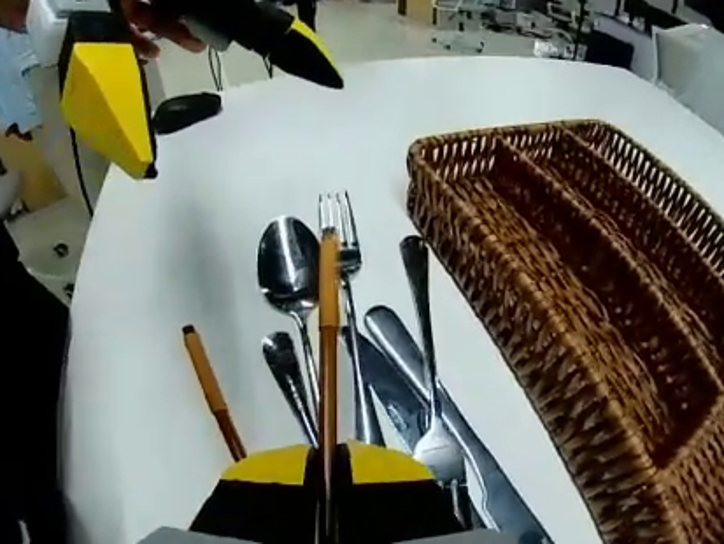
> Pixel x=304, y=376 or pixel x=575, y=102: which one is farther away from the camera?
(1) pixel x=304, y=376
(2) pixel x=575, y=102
2
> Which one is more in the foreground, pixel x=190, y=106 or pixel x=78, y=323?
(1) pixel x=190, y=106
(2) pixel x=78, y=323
2
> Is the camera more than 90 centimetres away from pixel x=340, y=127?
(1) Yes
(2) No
2
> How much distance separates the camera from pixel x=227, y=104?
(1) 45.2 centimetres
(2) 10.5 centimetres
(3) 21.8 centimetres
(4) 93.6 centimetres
1
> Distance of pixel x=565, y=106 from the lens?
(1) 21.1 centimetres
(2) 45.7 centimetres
2
